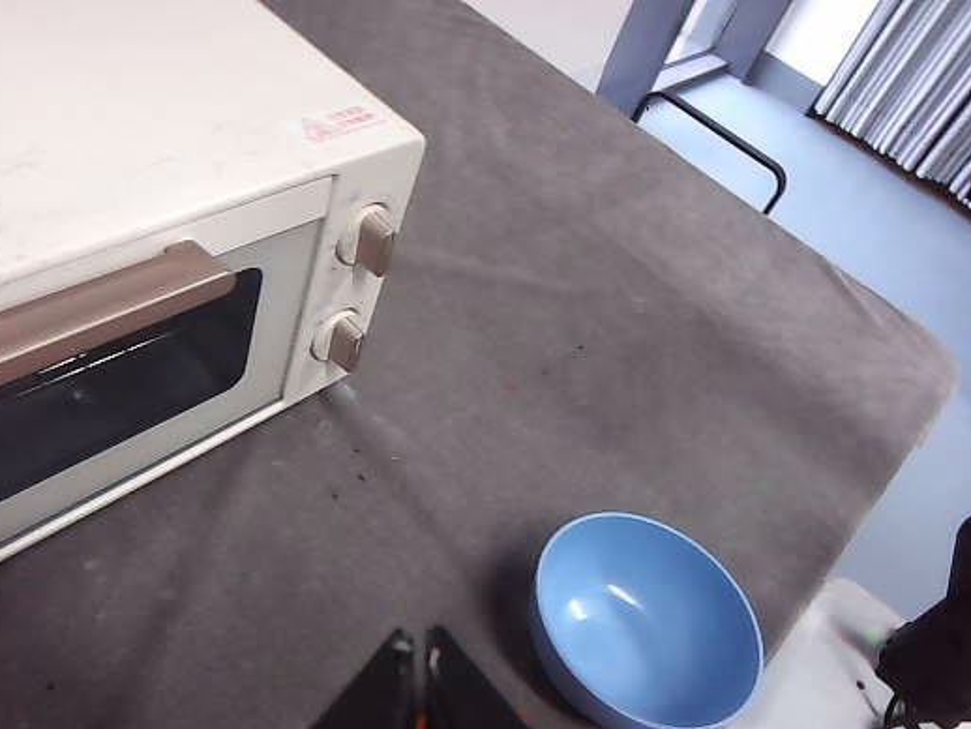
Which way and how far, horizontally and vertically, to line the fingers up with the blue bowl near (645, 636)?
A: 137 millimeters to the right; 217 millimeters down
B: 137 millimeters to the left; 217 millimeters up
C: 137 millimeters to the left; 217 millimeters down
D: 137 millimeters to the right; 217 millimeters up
A
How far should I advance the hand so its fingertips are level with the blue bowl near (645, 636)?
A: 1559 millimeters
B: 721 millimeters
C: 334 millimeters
C
